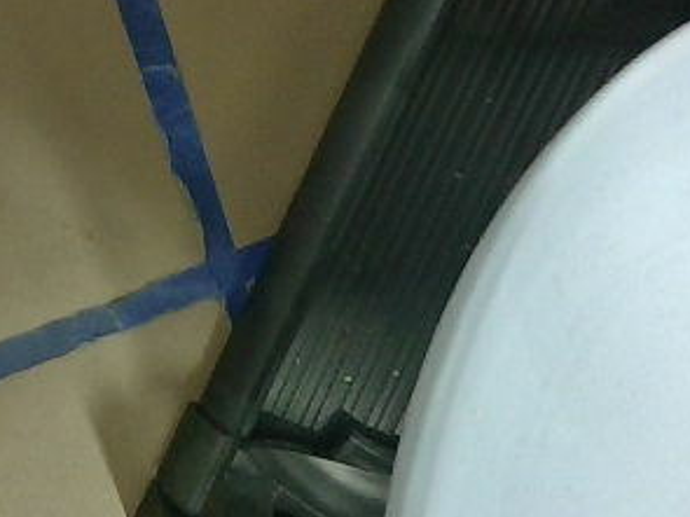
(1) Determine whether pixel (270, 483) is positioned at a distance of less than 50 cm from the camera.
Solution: Yes
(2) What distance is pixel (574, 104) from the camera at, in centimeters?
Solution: 29.6
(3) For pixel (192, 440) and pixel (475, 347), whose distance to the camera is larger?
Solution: pixel (192, 440)
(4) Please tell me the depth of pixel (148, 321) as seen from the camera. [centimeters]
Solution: 28.7
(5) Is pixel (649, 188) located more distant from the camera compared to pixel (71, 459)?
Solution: No
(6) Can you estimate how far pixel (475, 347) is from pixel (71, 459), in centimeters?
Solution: 16.7
